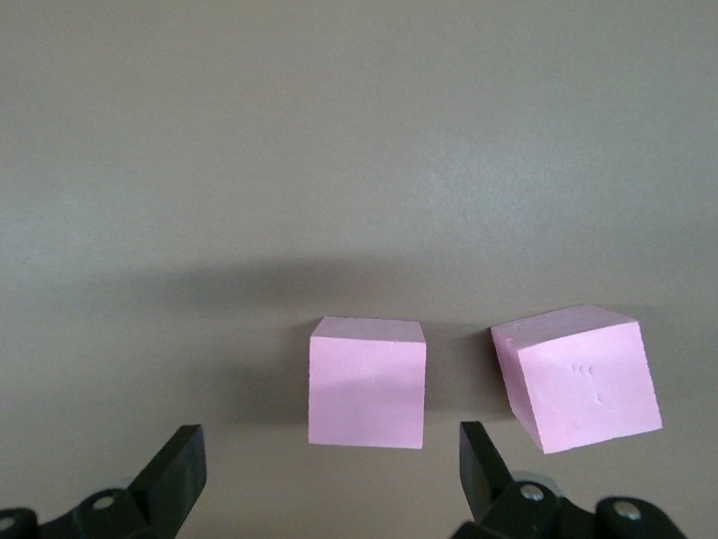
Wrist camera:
I'm about to grab the pink block near <367, 362>. How wide is it? Approximately 0.060 metres
What distance is the pink block near <367, 362> from the camera at? Approximately 0.228 metres
